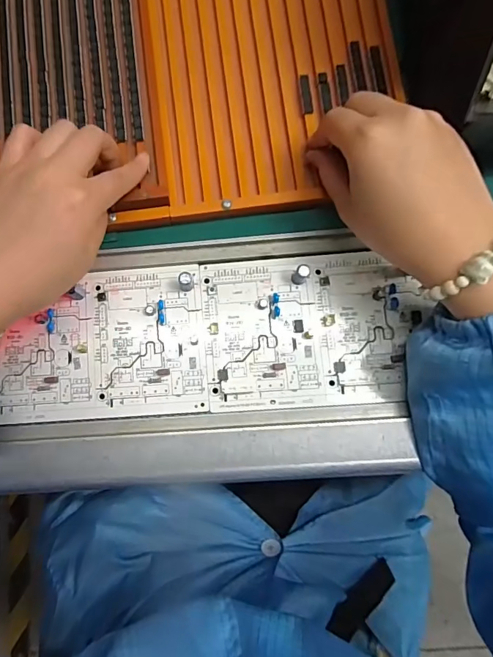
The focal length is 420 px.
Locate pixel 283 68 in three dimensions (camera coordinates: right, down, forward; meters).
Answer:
(0.024, -0.200, 0.334)

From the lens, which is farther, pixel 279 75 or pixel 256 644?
pixel 279 75

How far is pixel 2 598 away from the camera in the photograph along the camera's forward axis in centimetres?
95.4

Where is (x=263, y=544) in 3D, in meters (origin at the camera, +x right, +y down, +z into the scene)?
(0.011, 0.226, 0.455)

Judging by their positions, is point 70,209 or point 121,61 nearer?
point 70,209

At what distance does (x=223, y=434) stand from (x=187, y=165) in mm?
199

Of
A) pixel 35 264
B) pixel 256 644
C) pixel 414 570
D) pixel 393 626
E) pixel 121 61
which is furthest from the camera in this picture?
pixel 414 570

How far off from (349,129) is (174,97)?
0.476ft

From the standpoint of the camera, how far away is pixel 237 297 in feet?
1.071

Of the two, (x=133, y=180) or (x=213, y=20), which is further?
(x=213, y=20)

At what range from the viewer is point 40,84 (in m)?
0.296

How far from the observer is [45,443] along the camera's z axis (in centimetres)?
28.9

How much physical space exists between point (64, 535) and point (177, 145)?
42.3cm

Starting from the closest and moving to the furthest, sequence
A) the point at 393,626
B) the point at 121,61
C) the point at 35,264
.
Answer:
1. the point at 35,264
2. the point at 121,61
3. the point at 393,626

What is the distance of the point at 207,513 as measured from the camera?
18.67 inches

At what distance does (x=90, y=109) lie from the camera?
296 millimetres

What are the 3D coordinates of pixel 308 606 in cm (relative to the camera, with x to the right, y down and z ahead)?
(4.9, 24.7, 39.3)

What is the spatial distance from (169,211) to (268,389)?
148mm

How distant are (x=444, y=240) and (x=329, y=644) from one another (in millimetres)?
243

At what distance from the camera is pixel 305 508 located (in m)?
0.505

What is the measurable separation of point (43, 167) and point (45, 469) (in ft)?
0.677

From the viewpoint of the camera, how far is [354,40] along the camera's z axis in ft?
1.118

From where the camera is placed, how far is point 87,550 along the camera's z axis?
17.03 inches
